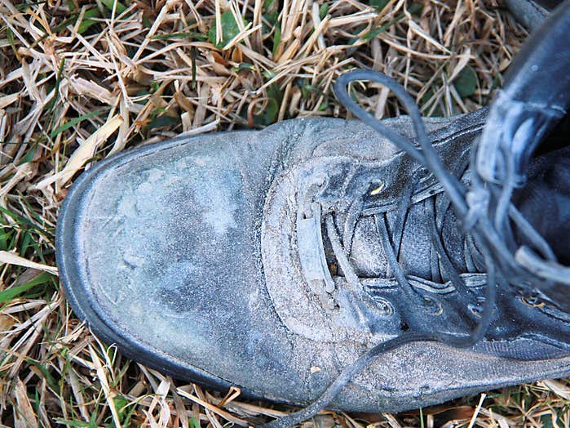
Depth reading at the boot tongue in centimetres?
38.6
